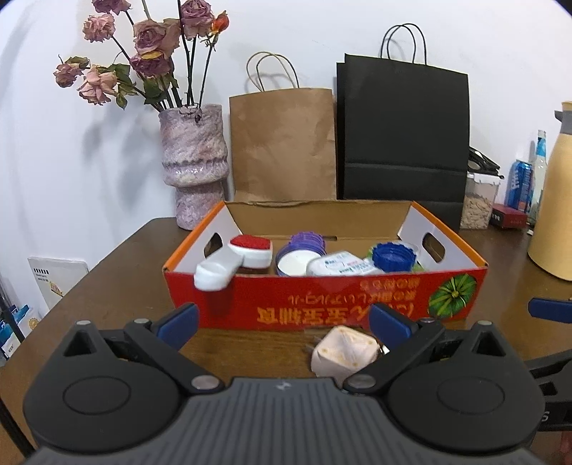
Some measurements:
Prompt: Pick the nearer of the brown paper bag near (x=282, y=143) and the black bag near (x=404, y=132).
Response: the black bag

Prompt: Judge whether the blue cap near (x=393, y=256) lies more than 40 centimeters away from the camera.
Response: no

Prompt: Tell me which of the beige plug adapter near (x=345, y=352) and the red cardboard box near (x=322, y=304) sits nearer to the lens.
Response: the beige plug adapter

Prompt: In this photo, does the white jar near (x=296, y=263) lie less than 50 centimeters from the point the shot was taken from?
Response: yes

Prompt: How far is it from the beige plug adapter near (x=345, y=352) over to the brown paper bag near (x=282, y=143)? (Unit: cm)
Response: 39.7 centimeters

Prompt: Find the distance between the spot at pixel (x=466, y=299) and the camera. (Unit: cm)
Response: 23.3 centimeters

